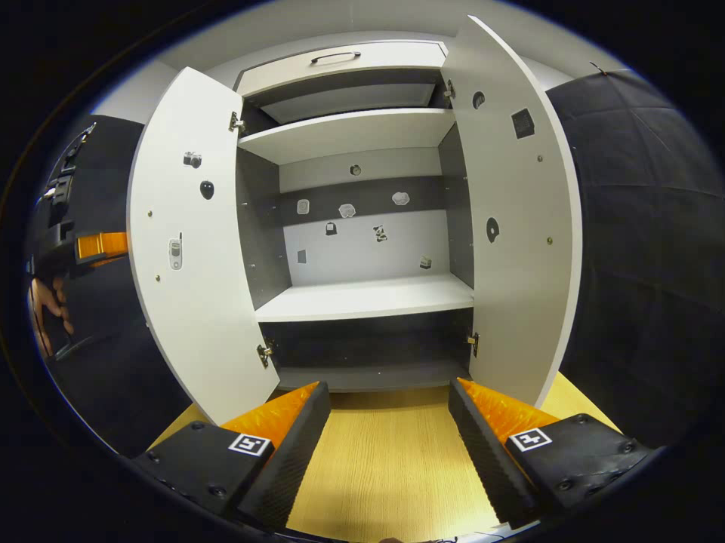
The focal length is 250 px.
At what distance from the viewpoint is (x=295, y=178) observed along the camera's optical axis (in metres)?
0.640

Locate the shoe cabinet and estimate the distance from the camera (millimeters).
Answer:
(361, 299), 533 millimeters

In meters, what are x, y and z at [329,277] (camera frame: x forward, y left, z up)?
(0.699, 0.096, -0.018)

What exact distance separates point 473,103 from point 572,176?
0.241 m

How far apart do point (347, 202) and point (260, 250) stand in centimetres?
27.2

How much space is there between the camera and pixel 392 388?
0.491 metres

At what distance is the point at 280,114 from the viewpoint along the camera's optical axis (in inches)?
21.20

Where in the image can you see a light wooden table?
(390, 460)

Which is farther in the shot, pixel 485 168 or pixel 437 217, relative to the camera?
pixel 437 217

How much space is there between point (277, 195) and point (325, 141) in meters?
0.226

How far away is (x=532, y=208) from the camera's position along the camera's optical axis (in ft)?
0.687

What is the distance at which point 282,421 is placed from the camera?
93mm

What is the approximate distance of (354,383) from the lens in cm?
51.9

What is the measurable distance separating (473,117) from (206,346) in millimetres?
624

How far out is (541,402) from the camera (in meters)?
0.191

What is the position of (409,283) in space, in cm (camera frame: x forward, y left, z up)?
(59.9, -11.8, -3.6)

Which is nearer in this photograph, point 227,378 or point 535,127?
point 535,127

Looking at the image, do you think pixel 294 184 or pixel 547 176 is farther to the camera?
pixel 294 184

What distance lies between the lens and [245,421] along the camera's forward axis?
88 millimetres
